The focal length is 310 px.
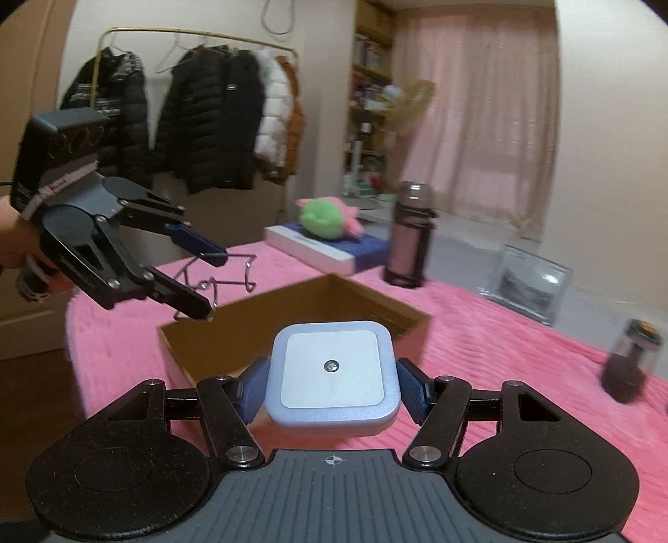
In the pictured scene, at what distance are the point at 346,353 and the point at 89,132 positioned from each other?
9.22 inches

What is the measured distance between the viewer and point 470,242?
1.429 metres

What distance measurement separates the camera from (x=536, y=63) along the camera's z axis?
1.354 metres

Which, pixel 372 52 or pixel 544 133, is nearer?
pixel 544 133

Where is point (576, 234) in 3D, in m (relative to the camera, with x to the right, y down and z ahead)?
(1.031, -0.223, 1.011)

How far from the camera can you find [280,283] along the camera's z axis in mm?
804

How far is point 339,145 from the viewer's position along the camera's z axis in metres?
2.051

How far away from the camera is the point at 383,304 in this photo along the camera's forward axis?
1.620 ft

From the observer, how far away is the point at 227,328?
43.8 centimetres

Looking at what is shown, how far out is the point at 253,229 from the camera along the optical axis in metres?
1.930

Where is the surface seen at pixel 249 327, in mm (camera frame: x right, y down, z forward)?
(-127, 61, 471)

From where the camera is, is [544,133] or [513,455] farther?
[544,133]

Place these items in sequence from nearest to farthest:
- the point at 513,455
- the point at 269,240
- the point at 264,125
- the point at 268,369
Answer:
1. the point at 513,455
2. the point at 268,369
3. the point at 269,240
4. the point at 264,125

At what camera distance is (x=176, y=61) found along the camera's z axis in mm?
1164

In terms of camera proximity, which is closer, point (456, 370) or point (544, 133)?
point (456, 370)

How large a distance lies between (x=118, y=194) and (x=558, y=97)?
2309 mm

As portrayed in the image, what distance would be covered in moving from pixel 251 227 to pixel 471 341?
161.6 centimetres

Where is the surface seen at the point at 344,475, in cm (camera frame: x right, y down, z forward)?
(0.2, 3.5, 5.1)

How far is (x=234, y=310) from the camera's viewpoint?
437 mm

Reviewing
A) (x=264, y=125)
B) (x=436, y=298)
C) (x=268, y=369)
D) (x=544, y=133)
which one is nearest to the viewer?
(x=268, y=369)

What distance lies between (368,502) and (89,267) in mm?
185

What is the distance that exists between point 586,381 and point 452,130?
6.726 feet

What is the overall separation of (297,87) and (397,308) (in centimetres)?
144.0
